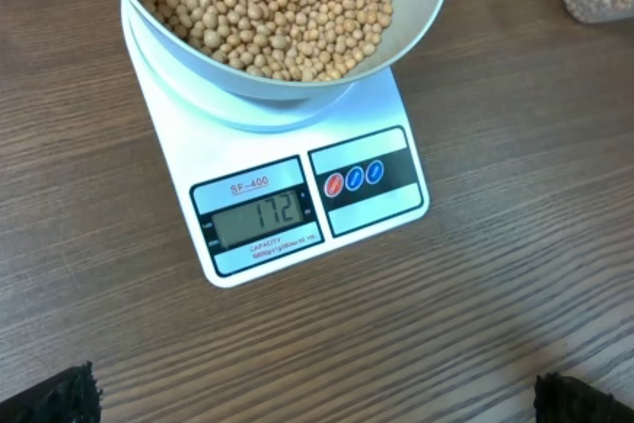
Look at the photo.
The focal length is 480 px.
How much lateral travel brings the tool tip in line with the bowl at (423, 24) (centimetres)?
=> 4.5 cm to the right.
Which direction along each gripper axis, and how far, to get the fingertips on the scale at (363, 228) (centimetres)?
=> 2.1 cm to the right, 6.0 cm down and 20.0 cm forward.
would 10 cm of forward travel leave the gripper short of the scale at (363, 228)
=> Yes.
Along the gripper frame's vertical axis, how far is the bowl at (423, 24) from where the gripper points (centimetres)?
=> 6.1 cm up.
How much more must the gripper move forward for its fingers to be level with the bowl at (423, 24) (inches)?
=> 6.9 in.
